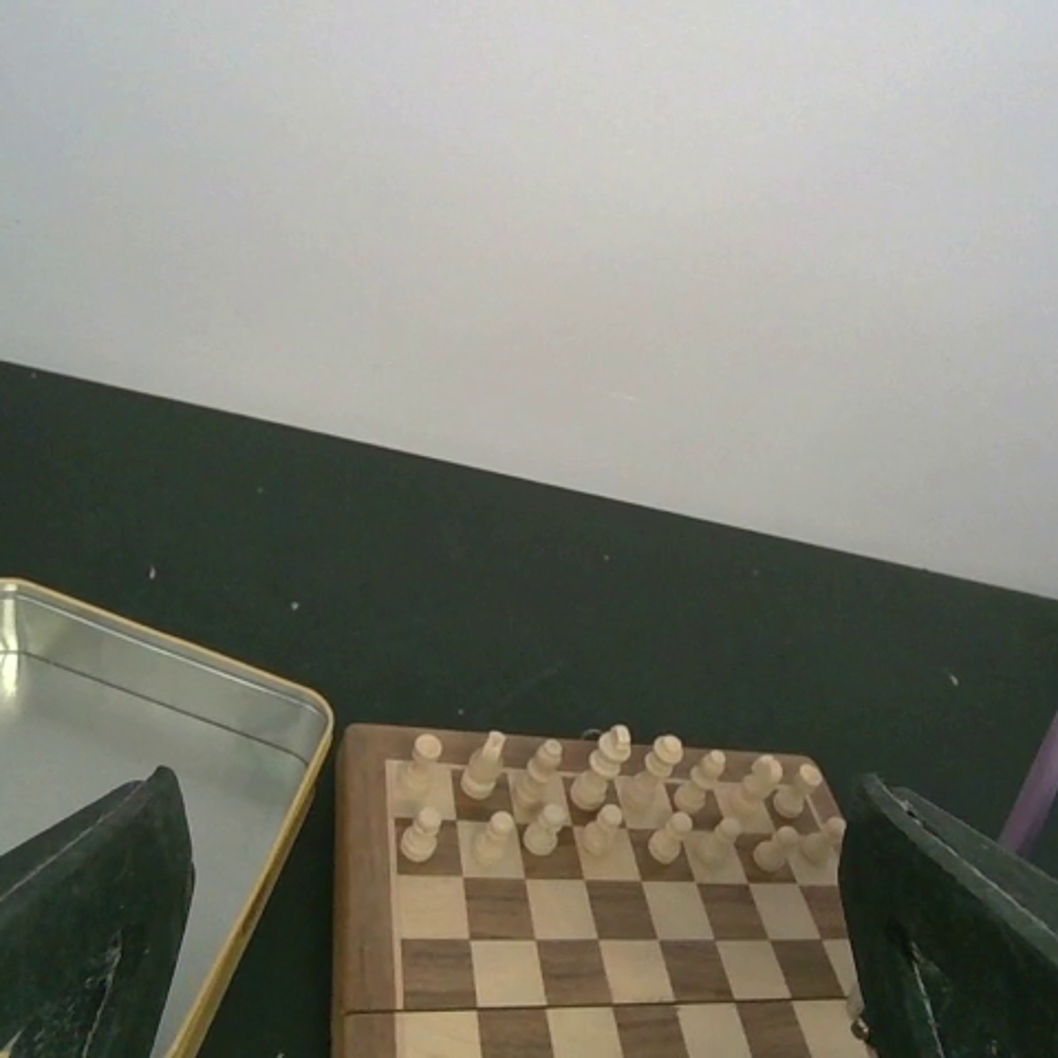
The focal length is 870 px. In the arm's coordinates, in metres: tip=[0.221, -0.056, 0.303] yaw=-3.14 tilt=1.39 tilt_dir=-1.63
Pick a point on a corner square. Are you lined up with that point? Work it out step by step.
Corner square: at (430, 909)
Where the gripper would land if lowered vertically: below the image
Gap right in the image ≈ 0.047 m
Gap up in the image ≈ 0.150 m
Image right, in the arm's axes = (cos(yaw), sin(yaw)) = (cos(-3.14), sin(-3.14)) = (-1.000, -0.002)
Image up, in the arm's axes = (-sin(yaw), cos(yaw)) = (0.002, -1.000)
Move = gap right × image right + gap up × image up = 0.047 × (-1.000, -0.002) + 0.150 × (0.002, -1.000) = (-0.047, -0.150) m
Goal = tip + move = (0.221, -0.056) + (-0.047, -0.150) = (0.174, -0.206) m
Length of the move = √((-0.047)² + (-0.150)²) = 0.157 m
Lined up (within 0.02 m)? 0.157 ≥ 0.02, so no
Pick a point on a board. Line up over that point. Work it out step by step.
Board: at (567, 953)
Where the gripper would land if lowered vertically: below the image
Gap right in the image ≈ 0.111 m
Gap up in the image ≈ 0.142 m
Image right, in the arm's axes = (cos(yaw), sin(yaw)) = (cos(-3.14), sin(-3.14)) = (-1.000, -0.002)
Image up, in the arm's axes = (-sin(yaw), cos(yaw)) = (0.002, -1.000)
Move = gap right × image right + gap up × image up = 0.111 × (-1.000, -0.002) + 0.142 × (0.002, -1.000) = (-0.111, -0.142) m
Goal = tip + move = (0.221, -0.056) + (-0.111, -0.142) = (0.110, -0.198) m
Length of the move = √((-0.111)² + (-0.142)²) = 0.180 m
Lined up before the move (within 0.02 m)? 0.180 ≥ 0.02, so no
